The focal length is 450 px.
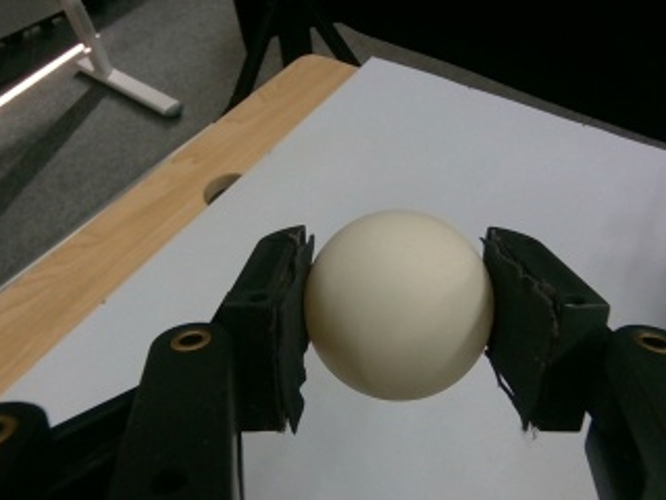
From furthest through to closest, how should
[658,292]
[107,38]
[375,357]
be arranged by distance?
[107,38]
[658,292]
[375,357]

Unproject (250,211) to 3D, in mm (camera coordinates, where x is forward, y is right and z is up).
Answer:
(398, -71, 34)

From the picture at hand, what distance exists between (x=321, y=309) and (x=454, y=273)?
2.8 centimetres

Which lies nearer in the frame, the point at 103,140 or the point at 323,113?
the point at 323,113

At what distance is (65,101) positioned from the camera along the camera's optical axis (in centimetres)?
158.8

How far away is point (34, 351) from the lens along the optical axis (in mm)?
351

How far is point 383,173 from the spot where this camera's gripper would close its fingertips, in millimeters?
319

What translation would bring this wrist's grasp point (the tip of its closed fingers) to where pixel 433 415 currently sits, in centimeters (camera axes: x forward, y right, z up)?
(17.3, 5.0, -9.8)

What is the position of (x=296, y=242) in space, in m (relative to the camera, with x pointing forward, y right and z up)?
(0.100, -0.008, 0.002)

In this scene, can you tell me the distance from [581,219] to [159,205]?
0.382m

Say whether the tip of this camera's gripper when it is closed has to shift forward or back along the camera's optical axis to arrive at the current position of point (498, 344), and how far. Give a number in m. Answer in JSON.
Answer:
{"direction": "back", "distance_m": 0.021}

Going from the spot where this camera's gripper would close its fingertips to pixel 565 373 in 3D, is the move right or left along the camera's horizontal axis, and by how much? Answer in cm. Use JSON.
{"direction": "right", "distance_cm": 2.4}

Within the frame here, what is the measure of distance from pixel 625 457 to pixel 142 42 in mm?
2090

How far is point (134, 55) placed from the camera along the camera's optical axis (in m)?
1.751

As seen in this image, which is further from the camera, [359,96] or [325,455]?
[359,96]

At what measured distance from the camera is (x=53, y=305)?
37.4 centimetres

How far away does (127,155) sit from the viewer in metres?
1.414

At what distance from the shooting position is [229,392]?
63 millimetres

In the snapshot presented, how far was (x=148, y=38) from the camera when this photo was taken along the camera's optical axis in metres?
1.817

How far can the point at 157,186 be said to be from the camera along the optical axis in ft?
1.479

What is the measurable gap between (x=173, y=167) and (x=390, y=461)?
0.348 m

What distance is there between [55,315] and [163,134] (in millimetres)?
1220

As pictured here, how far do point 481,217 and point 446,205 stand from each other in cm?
3.2

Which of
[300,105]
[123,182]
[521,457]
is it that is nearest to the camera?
[521,457]

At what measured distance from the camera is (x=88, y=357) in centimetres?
32.2

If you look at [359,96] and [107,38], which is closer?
[359,96]

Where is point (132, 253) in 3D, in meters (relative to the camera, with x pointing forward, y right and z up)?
(0.403, -0.175, -0.003)
